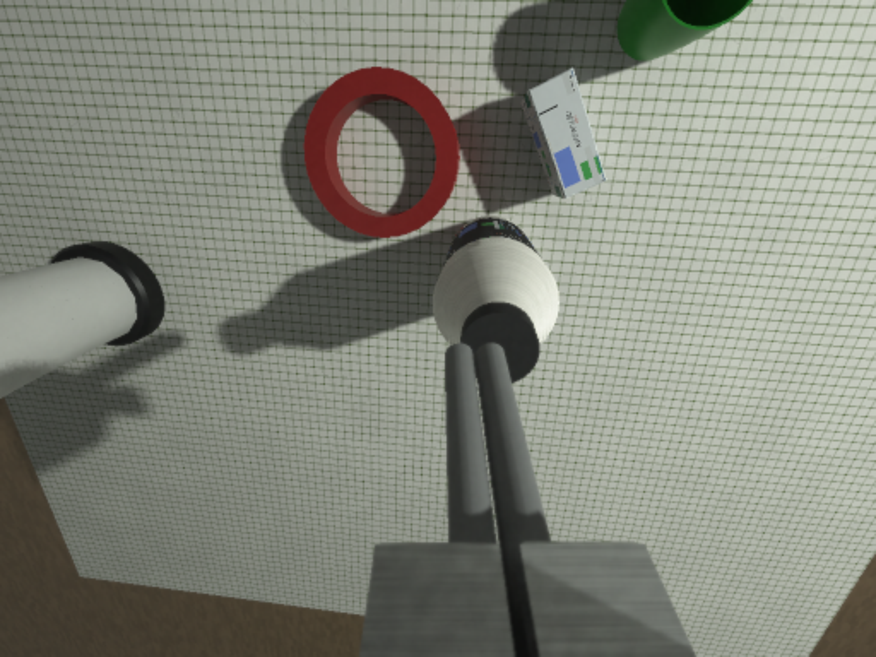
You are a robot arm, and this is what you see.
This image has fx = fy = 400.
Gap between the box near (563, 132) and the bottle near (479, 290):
3.2 cm
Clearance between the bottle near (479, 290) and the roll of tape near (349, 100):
2.0 cm
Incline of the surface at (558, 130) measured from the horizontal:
0°
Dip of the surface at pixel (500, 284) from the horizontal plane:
62°
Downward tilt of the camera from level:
67°
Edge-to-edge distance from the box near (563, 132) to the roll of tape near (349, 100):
4.7 cm
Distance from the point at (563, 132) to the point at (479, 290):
12.8 cm
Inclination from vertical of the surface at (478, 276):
28°
